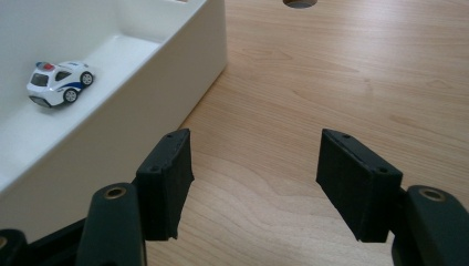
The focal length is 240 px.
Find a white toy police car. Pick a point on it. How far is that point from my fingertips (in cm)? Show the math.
Where the fingertips would meet: pixel (253, 146), depth ≈ 11.2 cm
White toy police car: pixel (59, 81), depth ≈ 25.4 cm
Ahead = object depth − fingertip depth = 25.4 − 11.2 = 14.2 cm
Right of the fingertips ≈ -19.5 cm
Down from the fingertips ≈ -6.1 cm
Distance = √(ahead² + right² + down²) = √(14.2² + (-19.5)² + (-6.1)²) = 24.9 cm
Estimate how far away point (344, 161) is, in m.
0.083
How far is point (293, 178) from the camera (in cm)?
19.2
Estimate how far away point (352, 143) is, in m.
0.087
